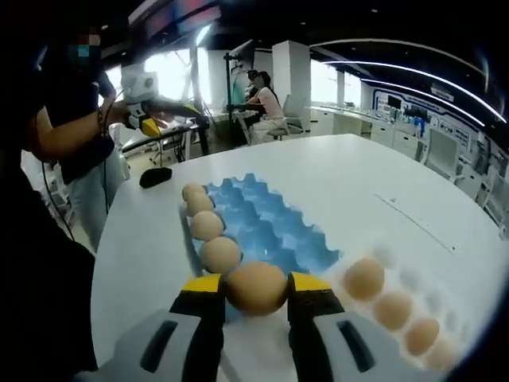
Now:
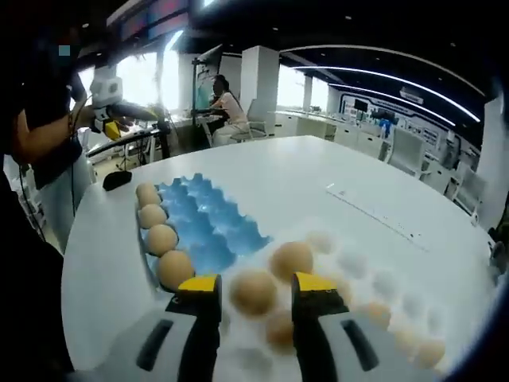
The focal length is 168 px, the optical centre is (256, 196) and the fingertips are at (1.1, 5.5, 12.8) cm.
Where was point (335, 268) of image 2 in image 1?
[397, 283]
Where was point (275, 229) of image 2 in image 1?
[341, 241]
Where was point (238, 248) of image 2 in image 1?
[310, 264]
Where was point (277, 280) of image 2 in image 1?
[351, 297]
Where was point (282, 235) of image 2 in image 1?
[351, 250]
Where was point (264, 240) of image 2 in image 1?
[334, 255]
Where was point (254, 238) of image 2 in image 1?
[323, 251]
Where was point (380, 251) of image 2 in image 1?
[427, 262]
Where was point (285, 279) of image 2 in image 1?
[359, 297]
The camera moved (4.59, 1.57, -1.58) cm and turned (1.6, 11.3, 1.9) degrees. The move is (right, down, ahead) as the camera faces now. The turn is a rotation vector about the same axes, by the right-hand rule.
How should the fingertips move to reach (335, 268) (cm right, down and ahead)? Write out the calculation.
Match in image 1: (397, 283)
Lens distortion: too large to triangulate
Depth by eye ≈ 15.7 cm
Right of the camera ≈ 8.6 cm
Down from the camera ≈ 7.9 cm
From the fingertips = (right, down, depth) - fingertips = (8.6, 7.9, 15.7) - (1.1, 5.5, 12.8) = (7.5, 2.4, 2.9) cm
If I closed now, would that point be between the fingertips? no
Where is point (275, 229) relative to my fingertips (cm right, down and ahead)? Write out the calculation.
Match in image 1: (341, 241)
Lens distortion: too large to triangulate
Depth by eye ≈ 25.2 cm
Right of the camera ≈ 2.9 cm
Down from the camera ≈ 5.1 cm
From the fingertips = (right, down, depth) - fingertips = (2.9, 5.1, 25.2) - (1.1, 5.5, 12.8) = (1.8, -0.4, 12.4) cm
If I closed now, would that point be between the fingertips? no
